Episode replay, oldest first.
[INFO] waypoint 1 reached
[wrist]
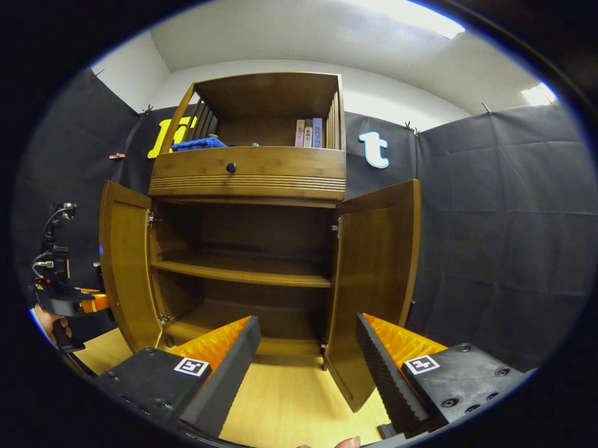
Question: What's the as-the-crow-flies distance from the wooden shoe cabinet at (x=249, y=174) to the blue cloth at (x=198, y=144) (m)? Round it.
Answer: roughly 0.23 metres

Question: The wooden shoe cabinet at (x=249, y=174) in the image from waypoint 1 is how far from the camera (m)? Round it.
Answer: roughly 0.47 metres

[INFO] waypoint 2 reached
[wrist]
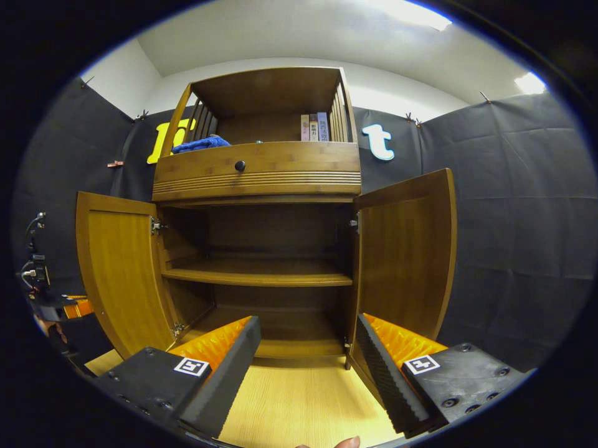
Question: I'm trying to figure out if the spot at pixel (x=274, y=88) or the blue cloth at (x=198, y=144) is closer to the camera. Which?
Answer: the blue cloth at (x=198, y=144)

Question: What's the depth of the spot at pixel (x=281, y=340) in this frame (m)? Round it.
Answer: roughly 0.59 metres

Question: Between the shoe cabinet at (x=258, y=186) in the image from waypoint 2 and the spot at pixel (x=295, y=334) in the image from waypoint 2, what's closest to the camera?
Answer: the shoe cabinet at (x=258, y=186) in the image from waypoint 2

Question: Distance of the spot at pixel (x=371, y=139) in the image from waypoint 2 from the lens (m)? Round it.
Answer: roughly 1.00 metres

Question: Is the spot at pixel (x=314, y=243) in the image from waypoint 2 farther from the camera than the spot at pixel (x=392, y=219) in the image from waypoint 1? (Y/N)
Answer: Y

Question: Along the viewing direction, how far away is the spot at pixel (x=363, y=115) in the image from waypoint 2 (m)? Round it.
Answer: roughly 1.02 metres

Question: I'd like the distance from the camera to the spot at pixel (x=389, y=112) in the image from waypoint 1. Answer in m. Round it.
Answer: roughly 1.11 metres

